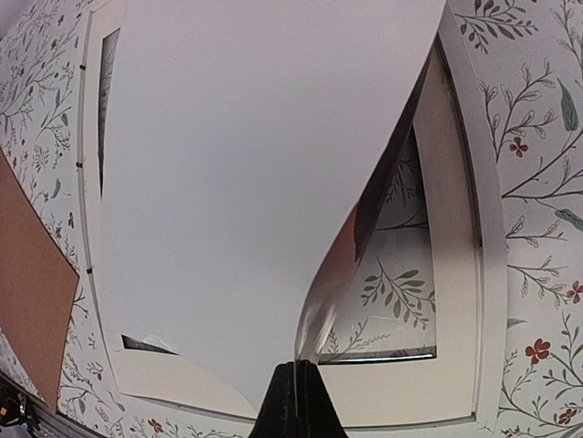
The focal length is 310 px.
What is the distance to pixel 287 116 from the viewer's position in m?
0.186

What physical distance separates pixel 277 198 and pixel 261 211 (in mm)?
13

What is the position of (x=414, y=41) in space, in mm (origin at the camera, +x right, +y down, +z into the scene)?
(74, -107, 159)

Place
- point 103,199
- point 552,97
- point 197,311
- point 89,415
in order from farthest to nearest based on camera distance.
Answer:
point 89,415 → point 103,199 → point 197,311 → point 552,97

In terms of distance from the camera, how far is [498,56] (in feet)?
0.489

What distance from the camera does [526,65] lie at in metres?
0.143

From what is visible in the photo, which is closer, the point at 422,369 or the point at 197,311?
the point at 422,369

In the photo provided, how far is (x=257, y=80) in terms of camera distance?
0.626ft

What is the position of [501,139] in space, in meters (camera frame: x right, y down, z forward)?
(0.125, -0.047, 0.153)

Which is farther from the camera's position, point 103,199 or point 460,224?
point 103,199

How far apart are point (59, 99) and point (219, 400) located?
0.361 m

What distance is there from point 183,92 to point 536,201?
25.2cm

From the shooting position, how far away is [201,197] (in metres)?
0.208

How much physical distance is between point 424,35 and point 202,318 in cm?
24.3

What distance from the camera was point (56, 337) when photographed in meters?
0.292

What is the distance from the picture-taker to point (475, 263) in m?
0.157

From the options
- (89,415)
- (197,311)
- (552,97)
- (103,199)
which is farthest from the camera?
(89,415)

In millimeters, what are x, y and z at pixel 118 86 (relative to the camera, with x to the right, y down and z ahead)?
(-159, -119, 236)

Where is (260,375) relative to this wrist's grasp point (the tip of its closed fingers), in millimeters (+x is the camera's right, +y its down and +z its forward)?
(-25, 61, 109)

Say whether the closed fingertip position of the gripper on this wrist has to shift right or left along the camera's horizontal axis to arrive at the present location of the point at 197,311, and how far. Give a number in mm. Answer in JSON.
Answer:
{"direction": "left", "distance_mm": 72}

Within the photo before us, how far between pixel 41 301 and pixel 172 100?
315 millimetres

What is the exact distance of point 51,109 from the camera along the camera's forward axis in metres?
0.282

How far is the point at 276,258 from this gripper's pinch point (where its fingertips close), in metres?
0.104

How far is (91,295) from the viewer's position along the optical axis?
24.0 centimetres

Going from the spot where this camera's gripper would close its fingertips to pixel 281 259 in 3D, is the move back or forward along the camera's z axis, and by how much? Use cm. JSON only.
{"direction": "forward", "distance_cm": 10.0}

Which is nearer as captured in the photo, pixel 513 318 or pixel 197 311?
pixel 513 318

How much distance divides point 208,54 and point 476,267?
0.753 feet
